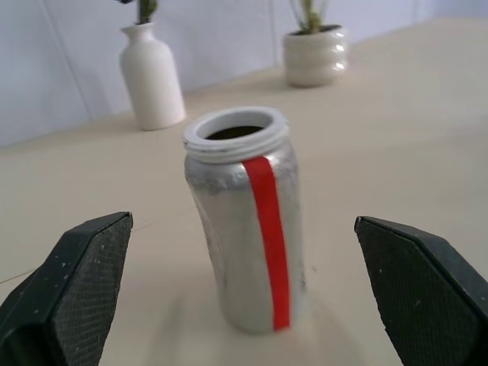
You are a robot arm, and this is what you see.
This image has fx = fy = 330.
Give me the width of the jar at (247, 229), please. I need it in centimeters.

~4.7 centimeters.

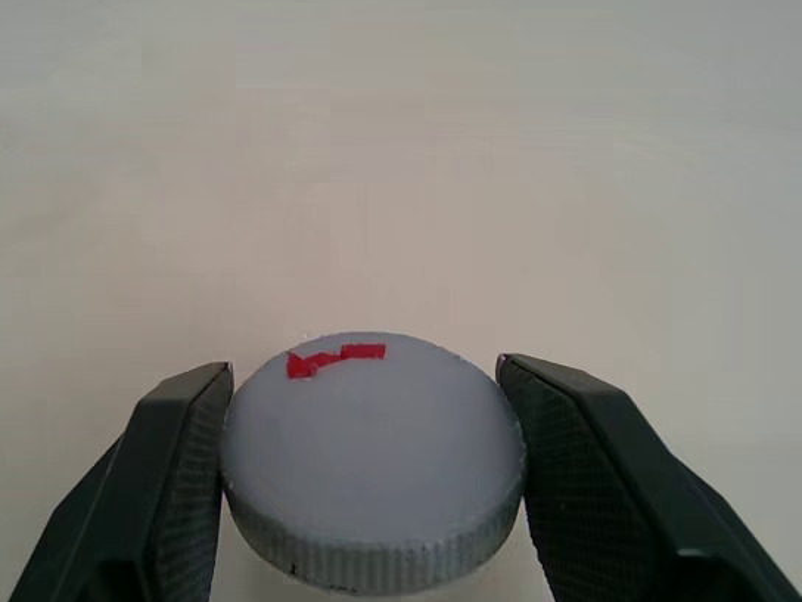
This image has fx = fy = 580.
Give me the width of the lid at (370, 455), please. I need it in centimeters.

~4.3 centimeters.

